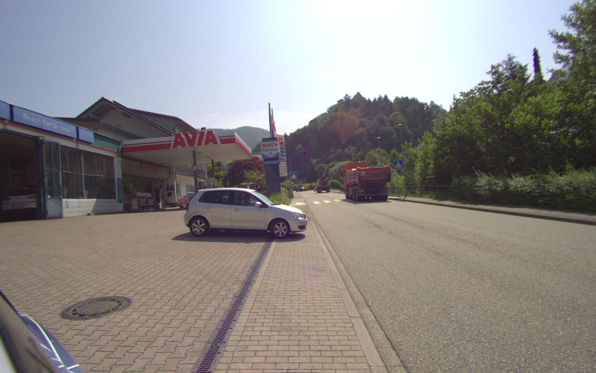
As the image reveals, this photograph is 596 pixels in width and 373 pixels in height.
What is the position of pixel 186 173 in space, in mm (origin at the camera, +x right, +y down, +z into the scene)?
(-11269, -1219, 32562)

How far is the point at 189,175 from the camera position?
120ft

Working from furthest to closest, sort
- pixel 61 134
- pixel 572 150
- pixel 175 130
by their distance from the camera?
pixel 175 130 > pixel 61 134 > pixel 572 150

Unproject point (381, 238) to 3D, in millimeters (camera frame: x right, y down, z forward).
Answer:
(2376, 1408, 8409)

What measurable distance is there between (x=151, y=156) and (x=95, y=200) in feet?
18.0

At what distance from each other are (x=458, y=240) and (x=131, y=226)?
10755mm

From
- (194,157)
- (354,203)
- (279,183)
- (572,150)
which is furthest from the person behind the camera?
(354,203)

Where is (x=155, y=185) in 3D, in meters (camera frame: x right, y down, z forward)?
(-12.99, 0.01, 29.19)

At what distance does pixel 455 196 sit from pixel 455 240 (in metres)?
13.2

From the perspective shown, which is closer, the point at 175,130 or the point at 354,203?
the point at 354,203

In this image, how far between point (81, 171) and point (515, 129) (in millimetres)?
22318

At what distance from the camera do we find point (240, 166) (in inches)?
2142

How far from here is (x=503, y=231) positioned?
782cm

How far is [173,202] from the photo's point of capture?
2902cm

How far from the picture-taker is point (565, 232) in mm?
7218

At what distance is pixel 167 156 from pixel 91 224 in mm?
12265

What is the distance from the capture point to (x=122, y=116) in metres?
28.1

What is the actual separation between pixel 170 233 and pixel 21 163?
1831 centimetres

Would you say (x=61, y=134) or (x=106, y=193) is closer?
(x=61, y=134)

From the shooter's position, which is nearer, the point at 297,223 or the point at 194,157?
the point at 297,223

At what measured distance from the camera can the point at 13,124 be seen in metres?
13.2

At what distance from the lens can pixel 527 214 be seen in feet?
34.9

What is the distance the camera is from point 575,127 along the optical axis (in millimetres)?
12206
